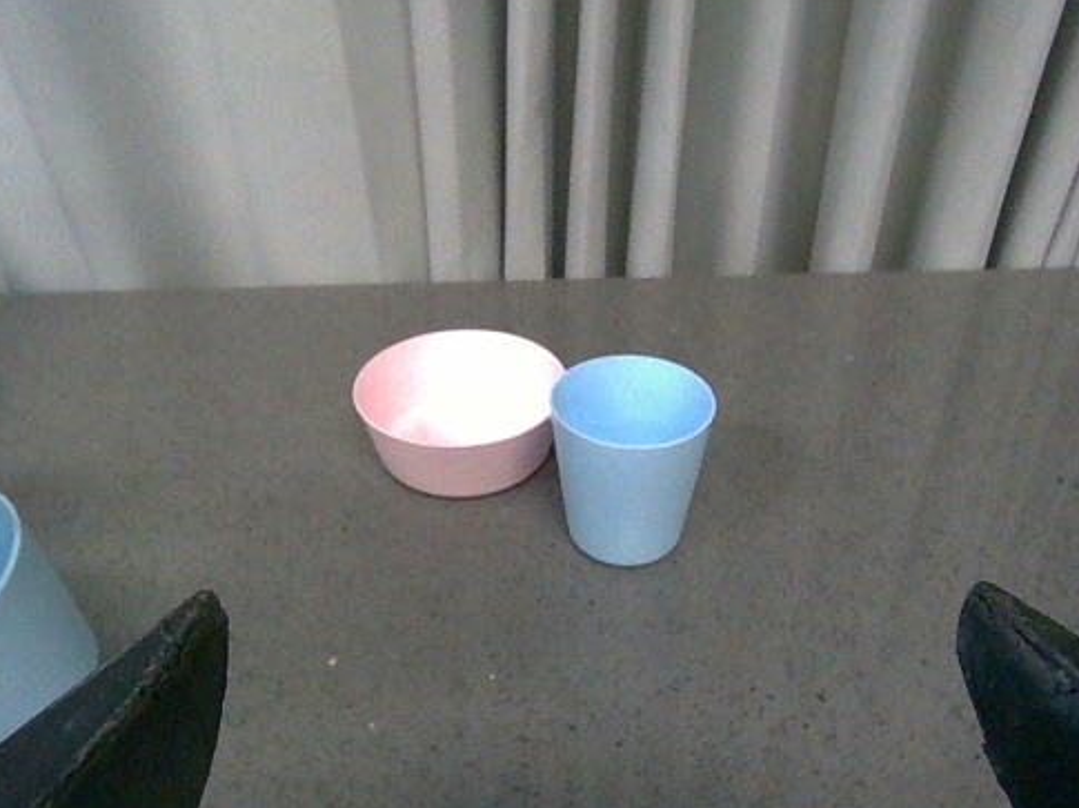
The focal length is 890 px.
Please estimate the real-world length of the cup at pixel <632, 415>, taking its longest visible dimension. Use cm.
10.4

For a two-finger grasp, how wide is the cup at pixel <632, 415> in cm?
6.5

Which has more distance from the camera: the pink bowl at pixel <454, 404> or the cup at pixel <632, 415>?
pink bowl

